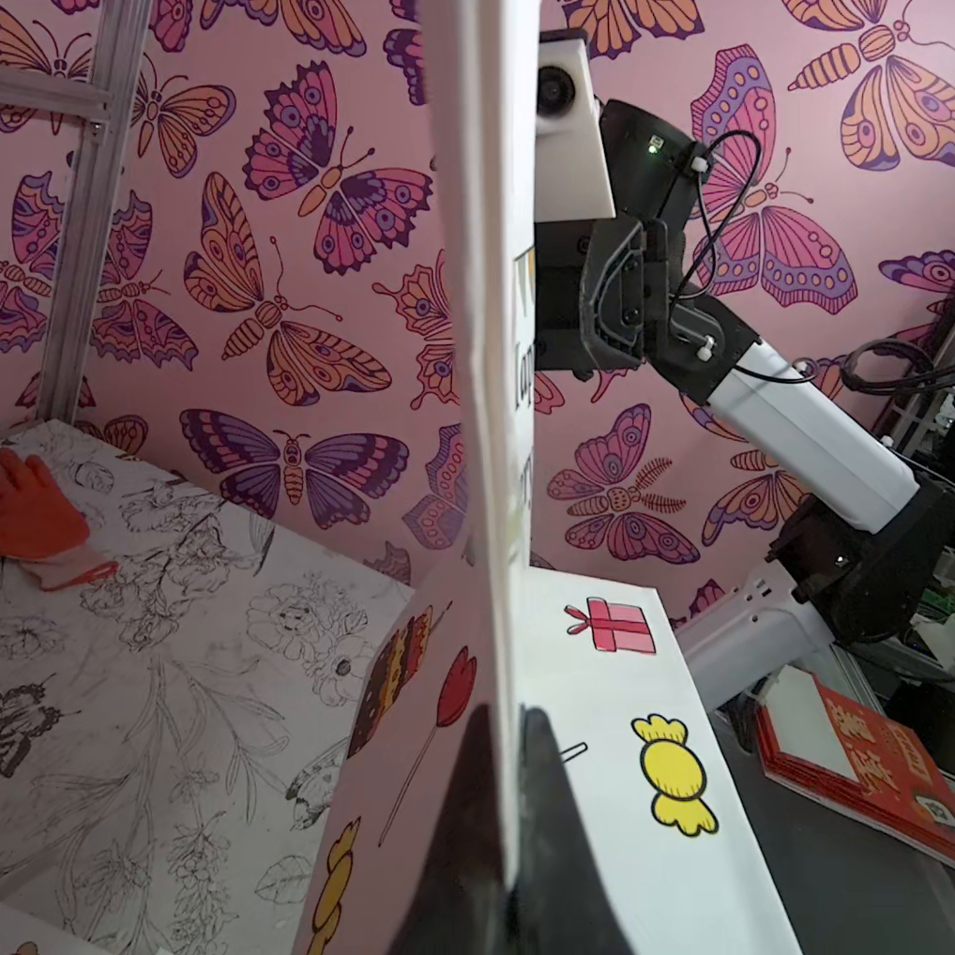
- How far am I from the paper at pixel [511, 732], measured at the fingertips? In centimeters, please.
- 1.6 cm
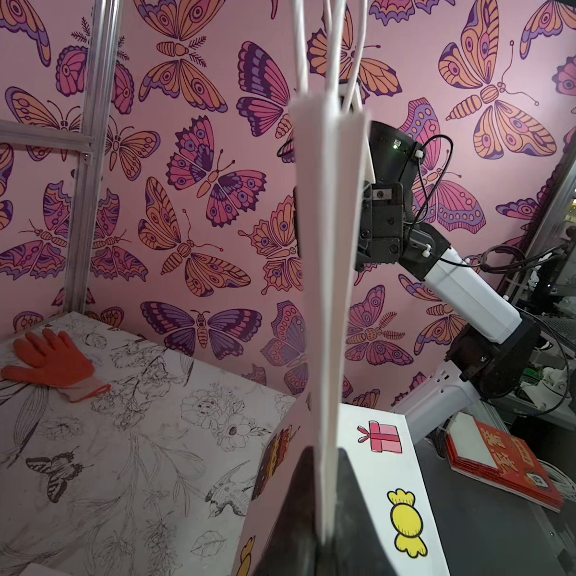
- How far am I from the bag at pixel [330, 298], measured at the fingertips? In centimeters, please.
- 6.2 cm
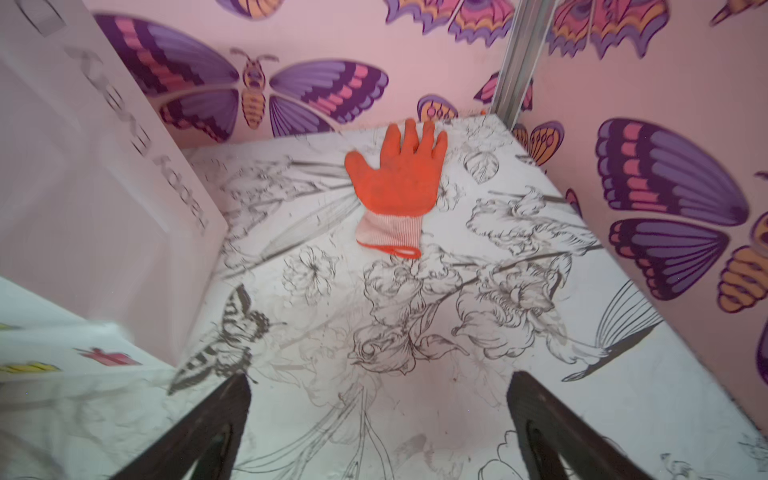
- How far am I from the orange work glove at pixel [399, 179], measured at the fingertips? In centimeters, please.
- 26.0 cm
